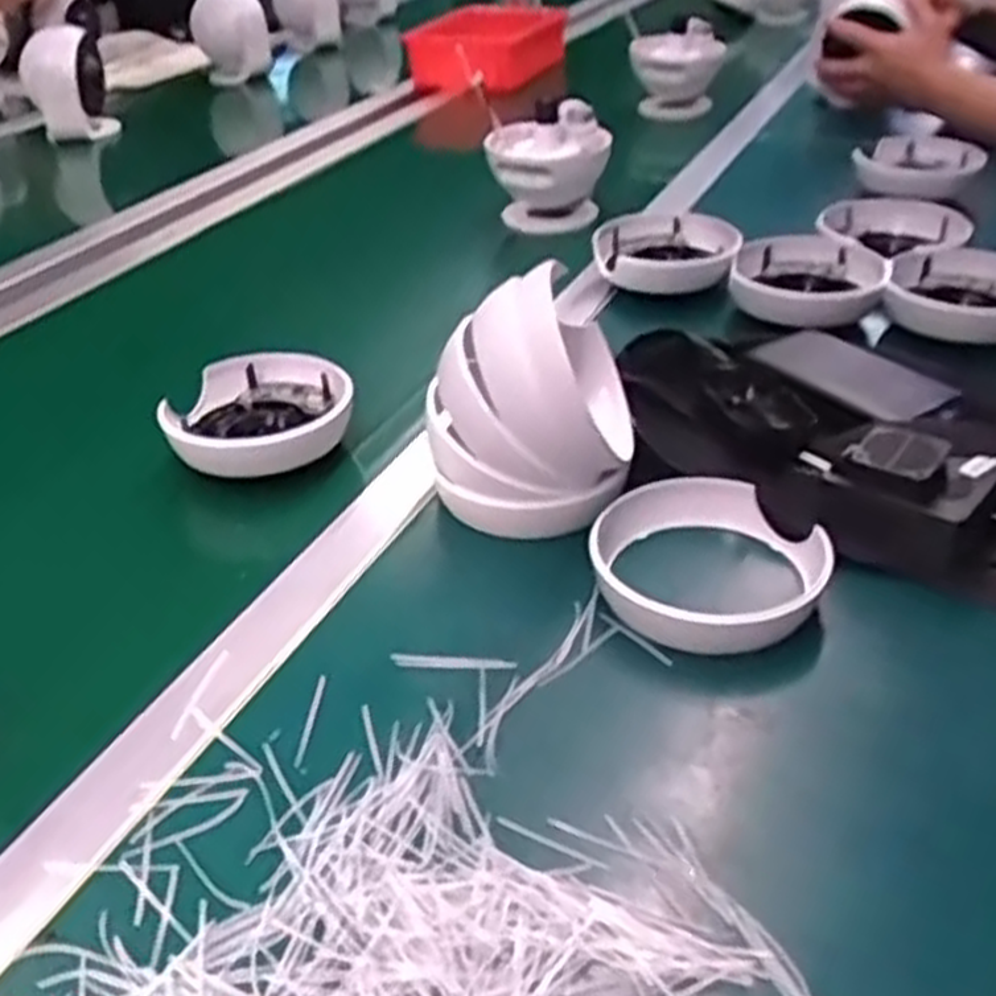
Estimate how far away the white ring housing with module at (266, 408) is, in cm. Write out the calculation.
Opposite edges: (156, 422), (354, 389)
Actual span ≈ 12.7 cm
Apparent span = √((354 - 156)² + (422 - 389)²) = 201 px
Focal length ≈ 1030 px
Depth = focal length · actual span / apparent span = 1030 · 12.7 / 201 = 65.1 cm
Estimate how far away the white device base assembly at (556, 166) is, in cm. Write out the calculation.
Opposite edges: (564, 100), (563, 233)
Actual span ≈ 12.8 cm
Apparent span = √((564 - 563)² + (233 - 100)²) = 133 px
Depth = focal length · actual span / apparent span = 1030 · 12.8 / 133 = 99.1 cm
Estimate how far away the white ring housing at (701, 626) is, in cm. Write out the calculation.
Opposite edges: (591, 565), (834, 565)
Actual span ≈ 12.3 cm
Apparent span = 834 - 591 = 243 px
Depth = focal length · actual span / apparent span = 1030 · 12.3 / 243 = 52.1 cm
